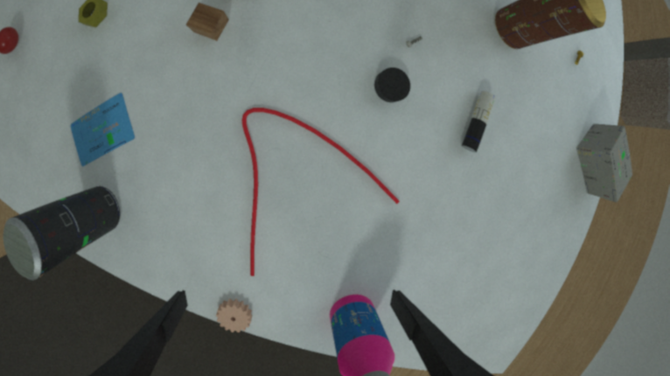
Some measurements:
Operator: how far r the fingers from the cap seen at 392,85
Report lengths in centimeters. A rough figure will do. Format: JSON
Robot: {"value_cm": 21}
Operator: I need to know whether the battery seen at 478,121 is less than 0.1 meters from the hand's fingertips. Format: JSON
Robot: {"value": false}
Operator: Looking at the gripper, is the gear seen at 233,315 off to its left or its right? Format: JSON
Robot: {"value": "left"}
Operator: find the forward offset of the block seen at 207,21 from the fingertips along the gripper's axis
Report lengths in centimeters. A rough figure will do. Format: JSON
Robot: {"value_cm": 12}
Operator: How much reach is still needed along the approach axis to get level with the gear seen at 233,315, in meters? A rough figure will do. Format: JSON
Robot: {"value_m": 0.13}
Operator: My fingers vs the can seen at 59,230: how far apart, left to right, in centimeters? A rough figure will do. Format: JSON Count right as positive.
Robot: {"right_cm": -19}
